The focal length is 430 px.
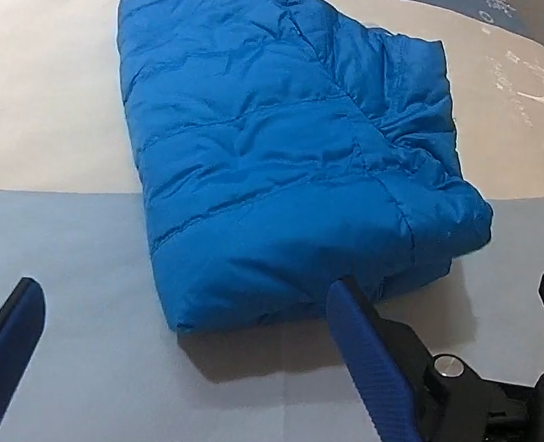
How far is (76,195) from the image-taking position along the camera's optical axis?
0.301 m

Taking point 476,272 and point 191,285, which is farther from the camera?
point 476,272

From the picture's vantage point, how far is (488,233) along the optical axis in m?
0.264

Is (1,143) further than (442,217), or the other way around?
(1,143)

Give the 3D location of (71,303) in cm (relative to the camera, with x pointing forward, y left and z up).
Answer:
(26.6, 13.6, -6.0)

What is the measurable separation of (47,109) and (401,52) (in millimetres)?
310

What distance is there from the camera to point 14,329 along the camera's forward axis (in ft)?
0.284

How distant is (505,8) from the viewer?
2.264ft

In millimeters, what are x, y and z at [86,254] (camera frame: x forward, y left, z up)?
(284, 132, -27)

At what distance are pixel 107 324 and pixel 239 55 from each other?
215 millimetres

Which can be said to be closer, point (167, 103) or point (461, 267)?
point (167, 103)

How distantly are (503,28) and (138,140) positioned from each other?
27.24 inches

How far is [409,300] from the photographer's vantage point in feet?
1.098

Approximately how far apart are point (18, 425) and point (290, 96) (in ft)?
0.955

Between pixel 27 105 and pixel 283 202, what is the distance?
0.834 feet

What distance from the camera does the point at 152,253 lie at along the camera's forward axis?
0.258m

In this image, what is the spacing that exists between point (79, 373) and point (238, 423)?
0.110m

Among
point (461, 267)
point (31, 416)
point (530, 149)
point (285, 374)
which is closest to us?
point (31, 416)

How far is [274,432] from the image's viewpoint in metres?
0.265

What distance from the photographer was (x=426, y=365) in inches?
3.53

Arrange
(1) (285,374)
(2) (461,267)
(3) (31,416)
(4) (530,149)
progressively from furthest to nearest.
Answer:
1. (4) (530,149)
2. (2) (461,267)
3. (1) (285,374)
4. (3) (31,416)

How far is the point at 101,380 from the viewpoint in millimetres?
250

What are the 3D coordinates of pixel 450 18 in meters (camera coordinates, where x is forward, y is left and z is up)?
(0.579, -0.301, 0.304)
